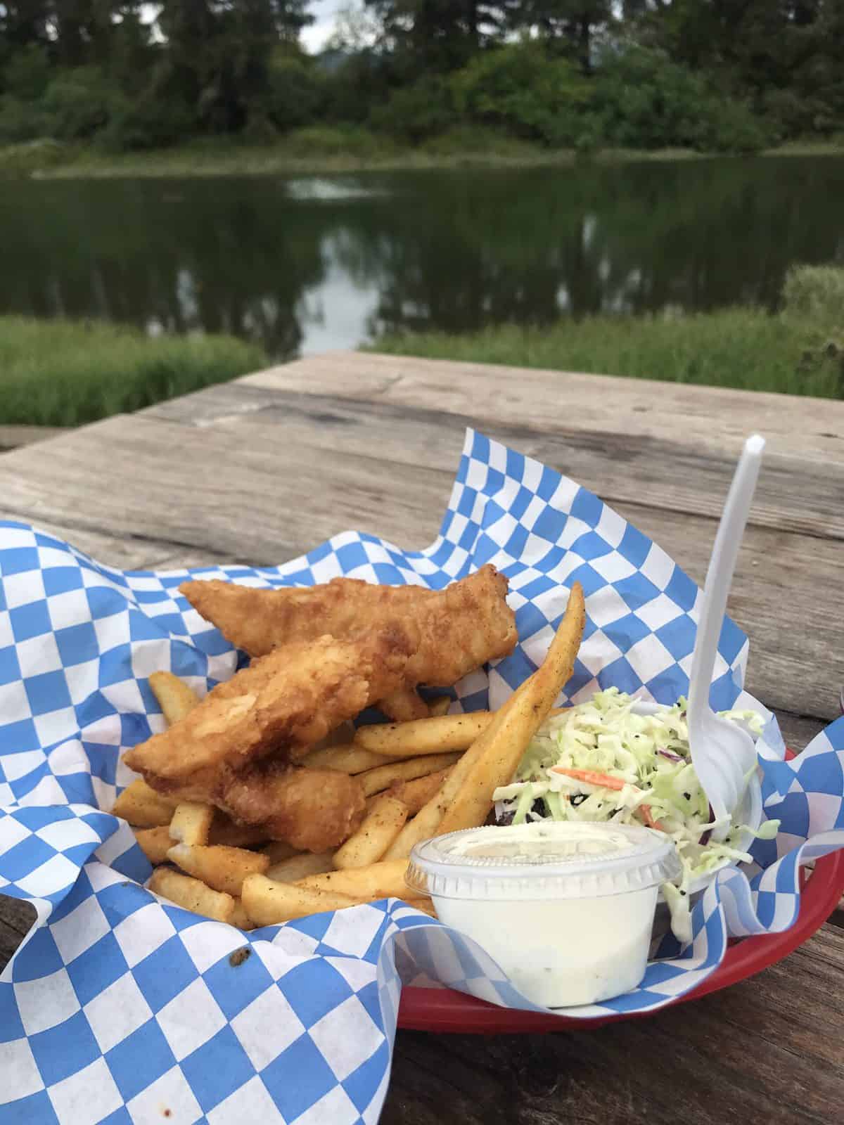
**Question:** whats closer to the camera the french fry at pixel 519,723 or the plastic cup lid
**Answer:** plastic cup lid

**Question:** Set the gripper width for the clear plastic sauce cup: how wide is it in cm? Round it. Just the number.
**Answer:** 6

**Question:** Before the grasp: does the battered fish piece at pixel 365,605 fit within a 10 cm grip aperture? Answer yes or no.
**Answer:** yes

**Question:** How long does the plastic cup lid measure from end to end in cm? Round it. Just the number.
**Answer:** 7

